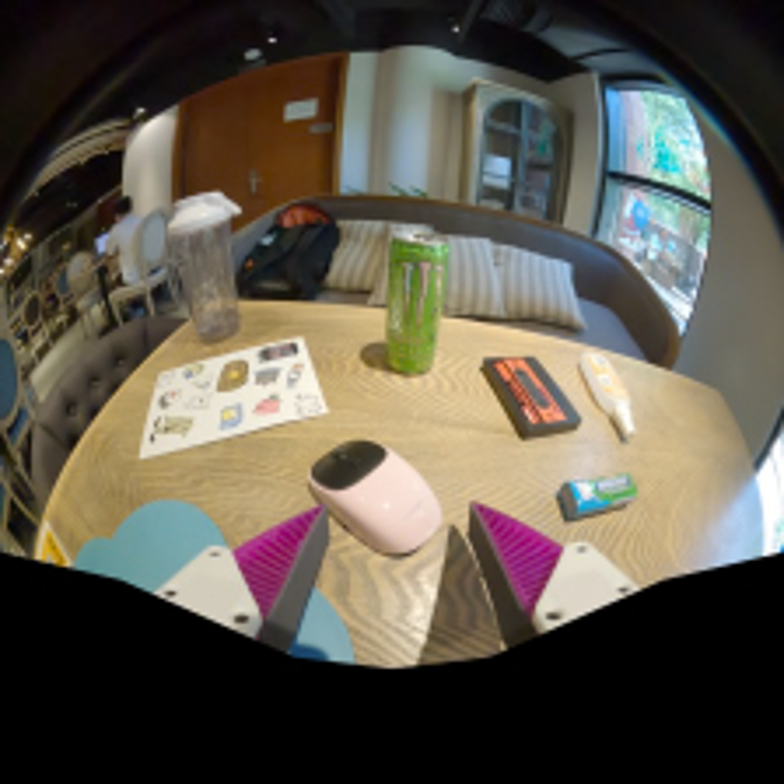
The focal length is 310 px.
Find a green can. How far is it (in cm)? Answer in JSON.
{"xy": [418, 264], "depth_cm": 26.1}
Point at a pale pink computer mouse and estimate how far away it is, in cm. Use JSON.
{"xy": [386, 502], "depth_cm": 19.2}
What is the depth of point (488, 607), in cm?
16.0
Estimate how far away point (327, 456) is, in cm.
23.3
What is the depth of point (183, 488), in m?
0.211
